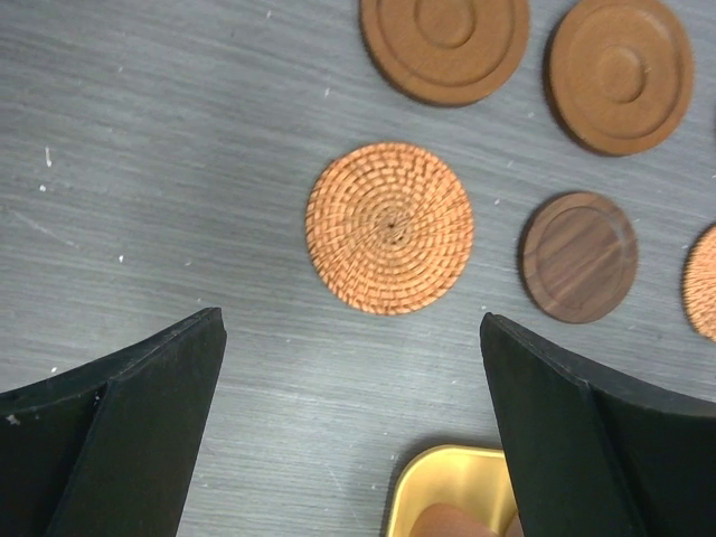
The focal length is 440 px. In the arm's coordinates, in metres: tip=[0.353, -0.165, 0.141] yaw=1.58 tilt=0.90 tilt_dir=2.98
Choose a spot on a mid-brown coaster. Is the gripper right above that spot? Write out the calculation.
Mid-brown coaster: at (388, 215)
Where the gripper would land: (311, 296)
Gap right in the picture: about 0.046 m
Gap up in the picture: about 0.051 m
Picture right, in the arm's axes = (cos(yaw), sin(yaw)) = (cos(1.58), sin(1.58)) = (-0.009, 1.000)
Picture up, in the arm's axes = (-sin(yaw), cos(yaw)) = (-1.000, -0.009)
Move = gap right * picture right + gap up * picture up = 0.046 * (-0.009, 1.000) + 0.051 * (-1.000, -0.009) = (-0.051, 0.046) m
Target = tip + move = (0.353, -0.165) + (-0.051, 0.046) = (0.302, -0.119) m
Length of the move = sqrt((-0.051)^2 + 0.046^2) = 0.069 m
Lined up (within 0.02 m)? 0.069 >= 0.02, so no
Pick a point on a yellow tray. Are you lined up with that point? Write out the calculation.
Yellow tray: at (465, 478)
Where the gripper would land: (311, 296)
Gap right in the picture: about 0.105 m
Gap up in the picture: about -0.122 m
Picture right, in the arm's axes = (cos(yaw), sin(yaw)) = (cos(1.58), sin(1.58)) = (-0.009, 1.000)
Picture up, in the arm's axes = (-sin(yaw), cos(yaw)) = (-1.000, -0.009)
Move = gap right * picture right + gap up * picture up = 0.105 * (-0.009, 1.000) + (-0.122) * (-1.000, -0.009) = (0.121, 0.106) m
Target = tip + move = (0.353, -0.165) + (0.121, 0.106) = (0.474, -0.059) m
Length of the move = sqrt(0.121^2 + 0.106^2) = 0.161 m
Lined up (within 0.02 m)? 0.161 >= 0.02, so no
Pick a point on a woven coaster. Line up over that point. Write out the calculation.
Woven coaster: at (699, 274)
Where the gripper would land: (311, 296)
Gap right in the picture: about 0.280 m
Gap up in the picture: about 0.017 m
Picture right, in the arm's axes = (cos(yaw), sin(yaw)) = (cos(1.58), sin(1.58)) = (-0.009, 1.000)
Picture up, in the arm's axes = (-sin(yaw), cos(yaw)) = (-1.000, -0.009)
Move = gap right * picture right + gap up * picture up = 0.280 * (-0.009, 1.000) + 0.017 * (-1.000, -0.009) = (-0.020, 0.280) m
Target = tip + move = (0.353, -0.165) + (-0.020, 0.280) = (0.333, 0.115) m
Length of the move = sqrt((-0.020)^2 + 0.280^2) = 0.281 m
Lined up already (within 0.02 m)? 0.281 >= 0.02, so no
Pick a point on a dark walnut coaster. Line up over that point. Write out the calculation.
Dark walnut coaster: at (580, 254)
Where the gripper would land: (311, 296)
Gap right in the picture: about 0.180 m
Gap up in the picture: about 0.029 m
Picture right, in the arm's axes = (cos(yaw), sin(yaw)) = (cos(1.58), sin(1.58)) = (-0.009, 1.000)
Picture up, in the arm's axes = (-sin(yaw), cos(yaw)) = (-1.000, -0.009)
Move = gap right * picture right + gap up * picture up = 0.180 * (-0.009, 1.000) + 0.029 * (-1.000, -0.009) = (-0.031, 0.180) m
Target = tip + move = (0.353, -0.165) + (-0.031, 0.180) = (0.322, 0.015) m
Length of the move = sqrt((-0.031)^2 + 0.180^2) = 0.183 m
Lined up already (within 0.02 m)? 0.183 >= 0.02, so no
